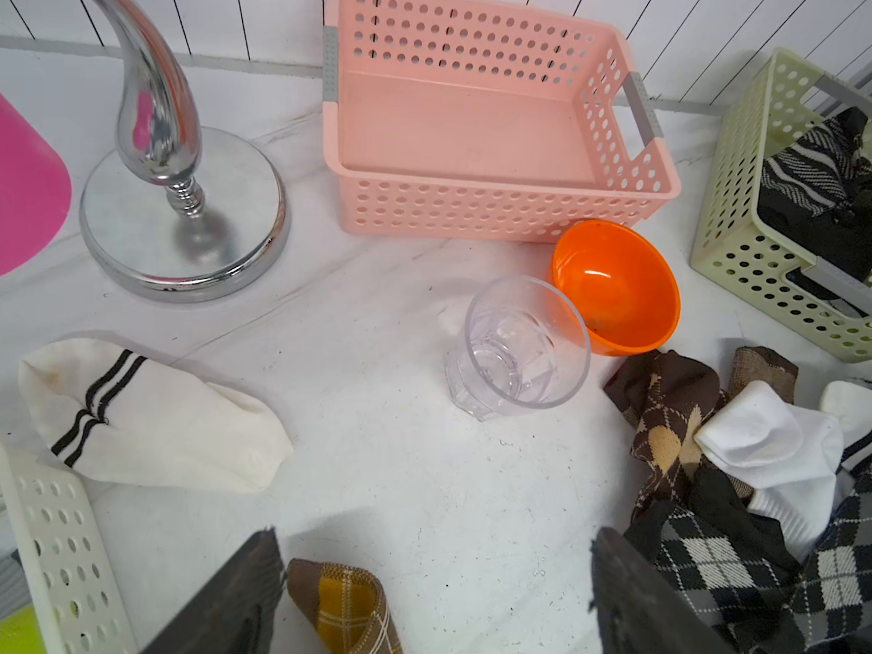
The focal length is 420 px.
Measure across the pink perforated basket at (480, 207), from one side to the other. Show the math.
Real size ~ 22.3 cm
Edge pixels: (497, 239), (507, 3)
Apparent size = sqrt((507 - 497)**2 + (239 - 3)**2) = 236 px
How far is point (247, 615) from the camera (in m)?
0.080
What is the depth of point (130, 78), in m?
0.234
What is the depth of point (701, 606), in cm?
28.5
